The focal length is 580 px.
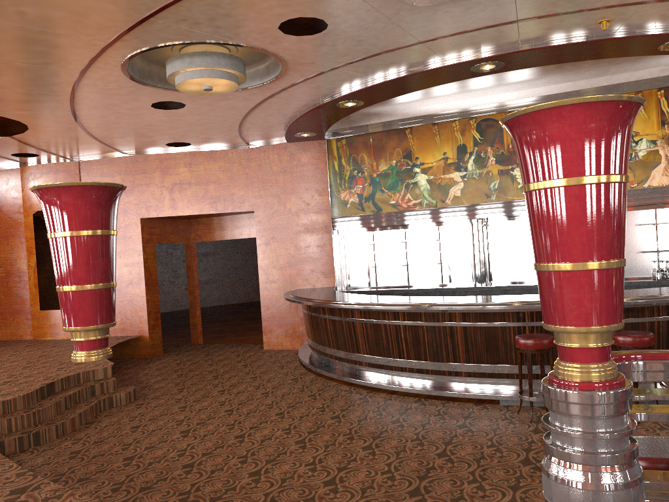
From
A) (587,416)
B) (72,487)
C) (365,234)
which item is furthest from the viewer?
(365,234)

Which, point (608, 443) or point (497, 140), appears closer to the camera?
point (608, 443)

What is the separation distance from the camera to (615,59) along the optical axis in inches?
285

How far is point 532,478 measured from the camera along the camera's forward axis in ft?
13.2

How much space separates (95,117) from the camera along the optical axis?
7.56m

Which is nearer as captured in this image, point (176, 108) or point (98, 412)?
point (98, 412)

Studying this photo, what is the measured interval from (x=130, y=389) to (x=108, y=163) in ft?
15.6

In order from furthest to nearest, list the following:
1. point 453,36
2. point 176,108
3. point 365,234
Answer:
point 365,234, point 176,108, point 453,36

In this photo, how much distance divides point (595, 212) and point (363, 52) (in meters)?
4.65

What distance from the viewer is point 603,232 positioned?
5.05 ft

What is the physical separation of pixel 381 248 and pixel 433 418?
4.53m

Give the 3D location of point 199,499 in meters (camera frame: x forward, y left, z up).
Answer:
(4.04, 0.94, -1.68)

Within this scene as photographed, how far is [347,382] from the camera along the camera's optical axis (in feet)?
24.7

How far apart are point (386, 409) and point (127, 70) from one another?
4.32 meters

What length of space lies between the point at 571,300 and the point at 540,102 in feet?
24.8

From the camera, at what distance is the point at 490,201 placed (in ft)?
28.8

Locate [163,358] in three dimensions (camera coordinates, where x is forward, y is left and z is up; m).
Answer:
(9.99, 2.96, -1.72)

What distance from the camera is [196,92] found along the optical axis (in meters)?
6.15

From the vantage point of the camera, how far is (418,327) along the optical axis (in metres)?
6.39

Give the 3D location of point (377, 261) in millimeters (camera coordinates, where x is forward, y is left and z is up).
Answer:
(9809, -725, -35)

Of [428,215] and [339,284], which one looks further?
[339,284]

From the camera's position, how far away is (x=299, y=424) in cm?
564

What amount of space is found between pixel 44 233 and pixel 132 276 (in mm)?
8008
